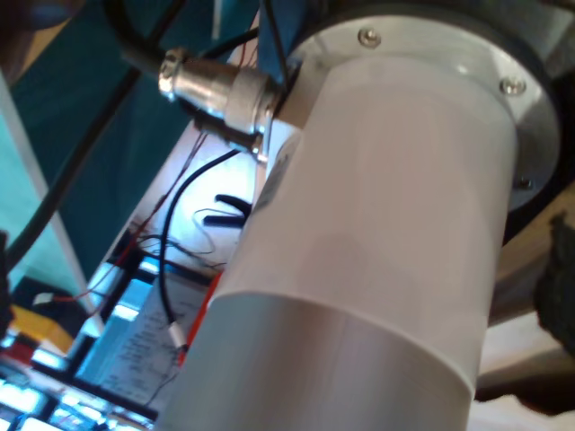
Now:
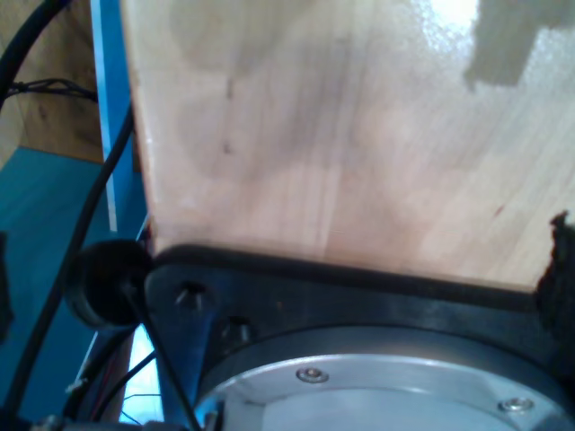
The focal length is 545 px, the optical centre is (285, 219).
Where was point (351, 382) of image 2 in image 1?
[397, 47]
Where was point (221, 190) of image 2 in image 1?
out of view
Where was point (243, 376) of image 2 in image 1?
[320, 34]
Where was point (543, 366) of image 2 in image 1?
[543, 60]
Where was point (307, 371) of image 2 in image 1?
[367, 32]
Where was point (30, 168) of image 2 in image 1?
out of view
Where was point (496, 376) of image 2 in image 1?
[503, 51]
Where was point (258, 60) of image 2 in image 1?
out of view
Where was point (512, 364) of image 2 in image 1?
[518, 46]
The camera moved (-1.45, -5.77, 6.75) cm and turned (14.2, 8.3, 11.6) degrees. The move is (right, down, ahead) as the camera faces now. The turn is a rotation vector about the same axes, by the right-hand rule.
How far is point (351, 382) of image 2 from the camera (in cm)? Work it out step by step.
In image 1: (397, 47)
Lens distortion: small
Corrected for the turn = (397, 47) rotated by (-14.2, -8.3, -11.6) degrees = (292, 178)
Disparity in y = 178 - 382 = -204 px
Pixels from centre = 178 - 219 = -41 px
Depth = (focal length × move down - pixels from centre × move ahead) / disparity = (545 × (-5.77) - (-41) × 6.75) / (-204) = (-3144.65 - (-276.75)) / (-204) = -2867.9 / (-204) = 14.1 cm
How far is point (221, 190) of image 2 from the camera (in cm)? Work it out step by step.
In image 1: out of view, so can't triangulate
Depth ≈ 11.9 cm
